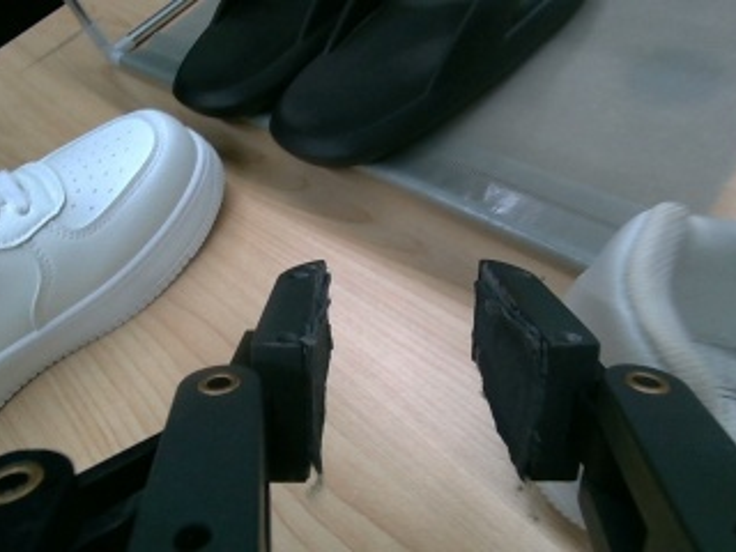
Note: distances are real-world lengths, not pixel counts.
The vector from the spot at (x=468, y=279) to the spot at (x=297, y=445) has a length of 17.2 centimeters.
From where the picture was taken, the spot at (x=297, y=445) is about 7.7 centimeters away.
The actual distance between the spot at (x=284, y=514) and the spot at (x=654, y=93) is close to 27.9 centimeters.
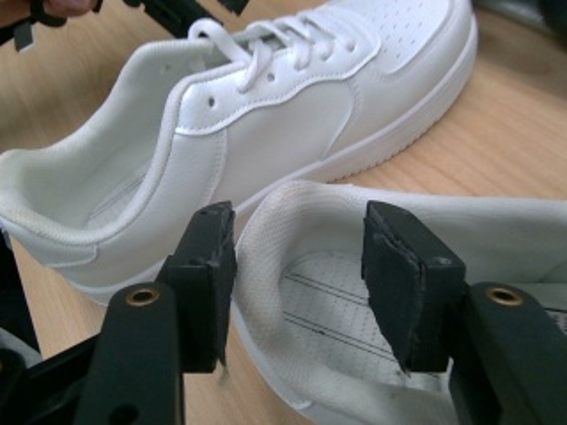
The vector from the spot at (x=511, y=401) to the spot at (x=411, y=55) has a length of 18.1 centimeters.
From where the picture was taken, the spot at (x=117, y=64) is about 34.4 centimeters away.
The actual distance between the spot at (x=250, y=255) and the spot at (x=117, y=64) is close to 31.4 centimeters.
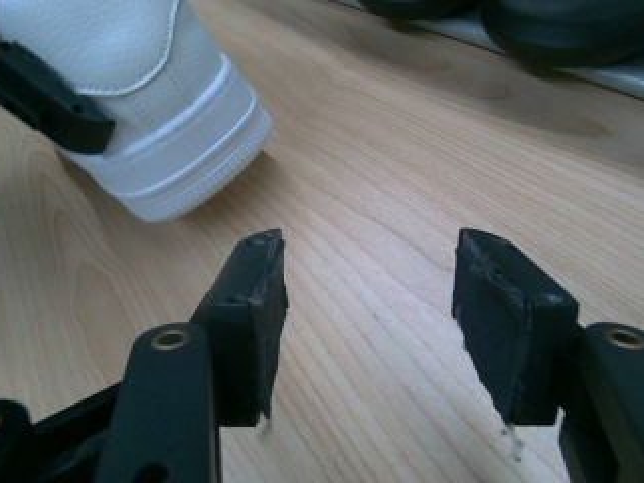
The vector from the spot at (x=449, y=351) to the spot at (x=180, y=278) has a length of 13.1 centimeters.
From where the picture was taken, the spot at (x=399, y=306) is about 17.0 centimeters away.
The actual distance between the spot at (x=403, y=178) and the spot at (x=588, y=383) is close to 15.1 centimeters.
